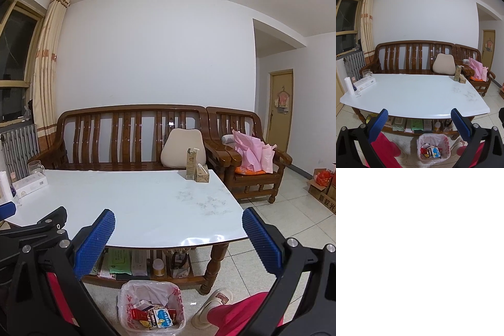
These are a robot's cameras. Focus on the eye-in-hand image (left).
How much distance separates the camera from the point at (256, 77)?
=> 290.7 centimeters.
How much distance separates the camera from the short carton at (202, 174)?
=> 67.1 centimeters.
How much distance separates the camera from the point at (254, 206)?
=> 131.4 centimeters.
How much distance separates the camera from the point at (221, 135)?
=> 159.1 centimeters.
